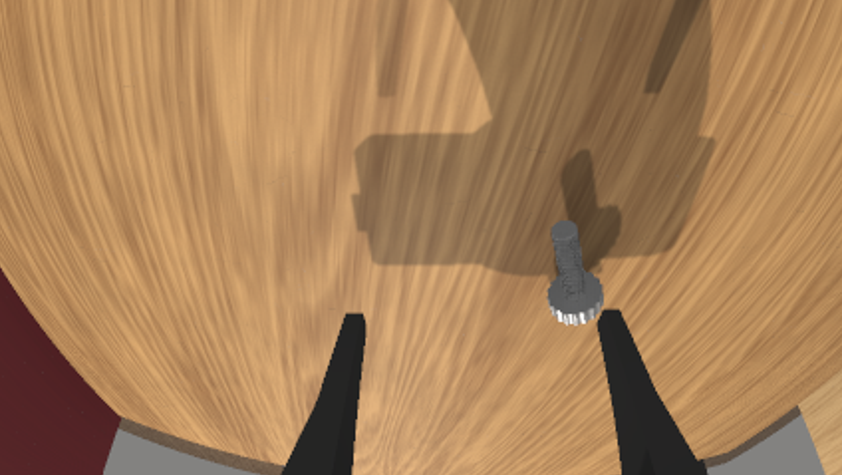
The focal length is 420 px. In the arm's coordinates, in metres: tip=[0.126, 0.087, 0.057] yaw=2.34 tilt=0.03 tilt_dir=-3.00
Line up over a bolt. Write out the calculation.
Bolt: at (574, 291)
Spot straight below the gripper: (477, 235)
Offset right in the picture ≈ 0.039 m
Offset up in the picture ≈ -0.016 m
Picture right, in the arm's axes = (cos(yaw), sin(yaw)) = (cos(2.34), sin(2.34)) = (-0.696, 0.718)
Picture up, in the arm's axes = (-sin(yaw), cos(yaw)) = (-0.718, -0.696)
Move = offset right × picture right + offset up × picture up = 0.039 × (-0.696, 0.718) + (-0.016) × (-0.718, -0.696) = (-0.016, 0.039) m
New position = tip + move = (0.126, 0.087) + (-0.016, 0.039) = (0.110, 0.126) m
Distance to move = √((-0.016)² + 0.039²) = 0.042 m
Lined up before the move (within 0.02 m)? 0.042 ≥ 0.02, so no
